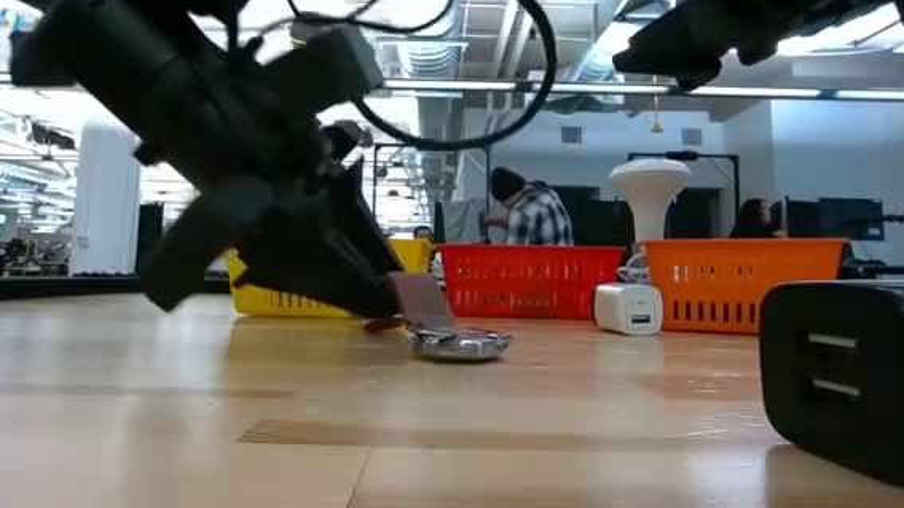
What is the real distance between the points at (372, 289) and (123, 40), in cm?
15.7
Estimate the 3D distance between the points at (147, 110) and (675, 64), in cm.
33.3
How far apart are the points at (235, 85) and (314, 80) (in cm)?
3.9
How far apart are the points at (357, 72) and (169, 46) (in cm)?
8.7
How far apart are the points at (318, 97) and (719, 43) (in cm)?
24.9
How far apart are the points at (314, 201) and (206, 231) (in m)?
0.053
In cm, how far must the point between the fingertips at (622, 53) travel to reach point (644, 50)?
2.1
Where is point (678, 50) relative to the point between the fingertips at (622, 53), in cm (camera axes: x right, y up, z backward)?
2.7, -0.5, 2.2
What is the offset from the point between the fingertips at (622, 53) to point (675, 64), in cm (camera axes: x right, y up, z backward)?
4.3, -0.2, -1.7
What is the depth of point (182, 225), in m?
0.178
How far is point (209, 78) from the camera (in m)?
0.231
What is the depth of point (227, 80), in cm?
23.4
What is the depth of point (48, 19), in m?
0.227
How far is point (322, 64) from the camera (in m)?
0.223
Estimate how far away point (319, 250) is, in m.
0.249
